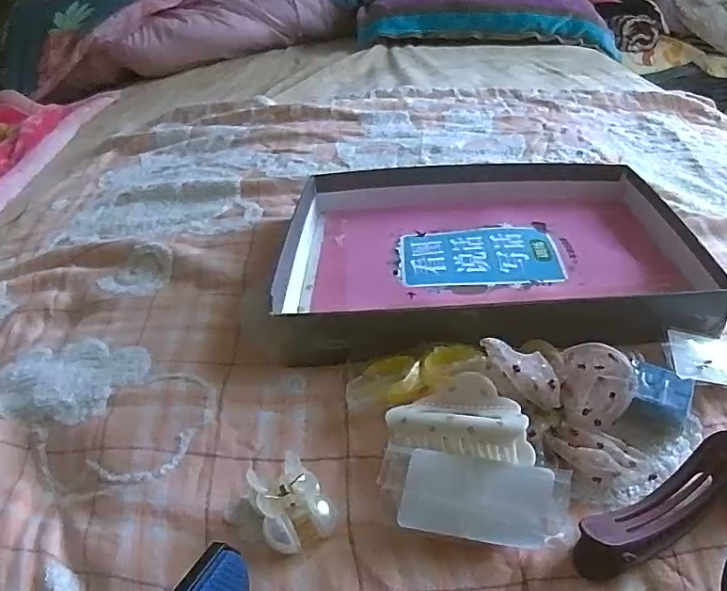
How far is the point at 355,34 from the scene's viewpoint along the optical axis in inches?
56.27

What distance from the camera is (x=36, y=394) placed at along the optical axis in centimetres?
36.8

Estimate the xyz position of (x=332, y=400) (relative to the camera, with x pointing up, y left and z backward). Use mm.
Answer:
(-61, 19, -336)

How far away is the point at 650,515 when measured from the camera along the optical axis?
238 millimetres

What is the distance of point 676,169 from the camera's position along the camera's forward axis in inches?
24.02

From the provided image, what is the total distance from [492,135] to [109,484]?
59.7cm

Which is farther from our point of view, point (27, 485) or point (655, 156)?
point (655, 156)

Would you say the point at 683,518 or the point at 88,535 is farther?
the point at 88,535

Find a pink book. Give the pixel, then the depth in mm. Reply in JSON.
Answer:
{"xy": [482, 265], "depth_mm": 435}

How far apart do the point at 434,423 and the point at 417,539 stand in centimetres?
5.8

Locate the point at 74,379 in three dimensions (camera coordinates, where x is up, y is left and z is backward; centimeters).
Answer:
(-5.0, 20.9, -37.6)

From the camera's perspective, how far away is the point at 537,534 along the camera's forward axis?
0.239 metres

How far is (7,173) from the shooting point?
2.691ft

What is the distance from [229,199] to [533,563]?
47.3 cm

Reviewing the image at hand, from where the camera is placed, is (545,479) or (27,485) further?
(27,485)

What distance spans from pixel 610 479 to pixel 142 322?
1.136 ft

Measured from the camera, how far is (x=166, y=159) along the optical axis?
2.408 feet

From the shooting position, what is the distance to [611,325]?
340 millimetres
